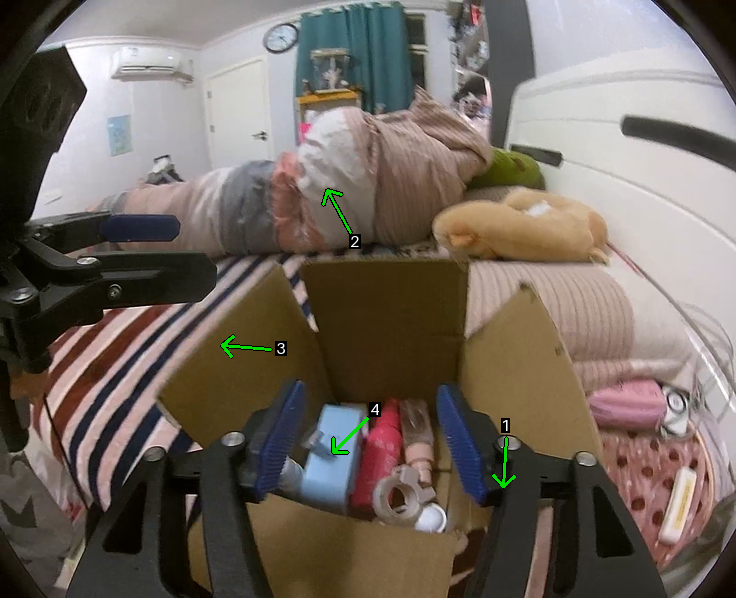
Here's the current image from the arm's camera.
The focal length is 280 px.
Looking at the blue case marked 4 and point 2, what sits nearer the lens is the blue case marked 4.
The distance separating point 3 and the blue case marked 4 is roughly 4 inches.
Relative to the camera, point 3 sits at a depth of 6 inches.
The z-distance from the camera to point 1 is 2 inches.
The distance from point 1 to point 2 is 23 inches.
